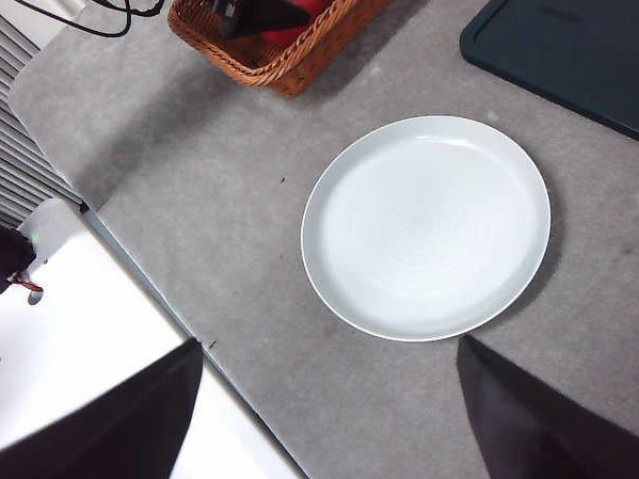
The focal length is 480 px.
farther from camera: the point at x=378, y=268 or the point at x=34, y=380? Tell me briefly.

Farther: the point at x=34, y=380

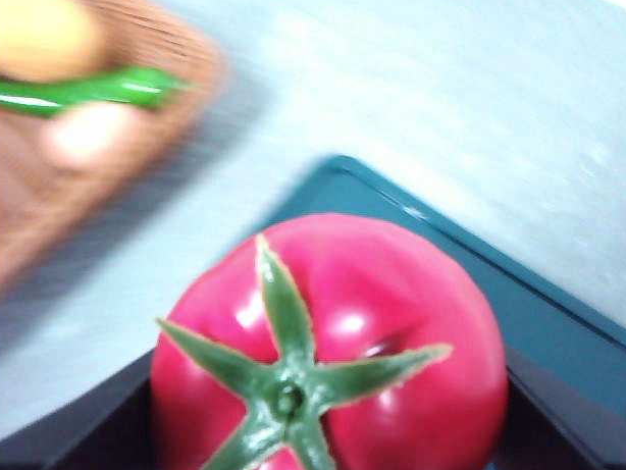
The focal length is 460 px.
farther from camera: the point at x=380, y=435 or the point at x=593, y=126? Tell me briefly.

Farther: the point at x=593, y=126

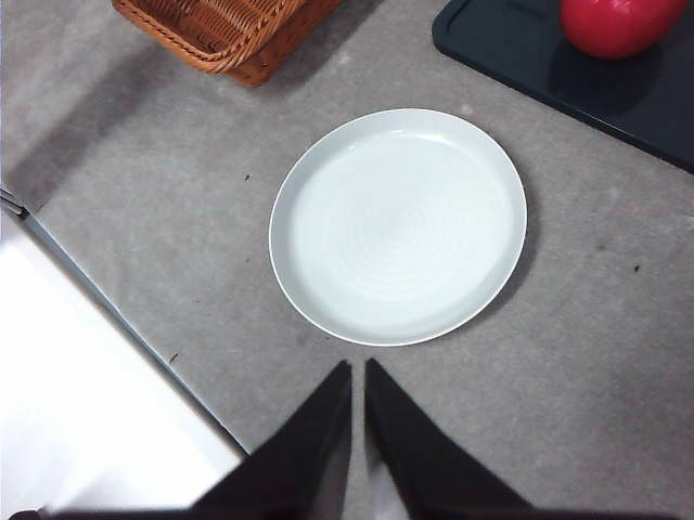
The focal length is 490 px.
farther from camera: the point at x=133, y=423 or the point at x=103, y=263? Tell me briefly.

Farther: the point at x=103, y=263

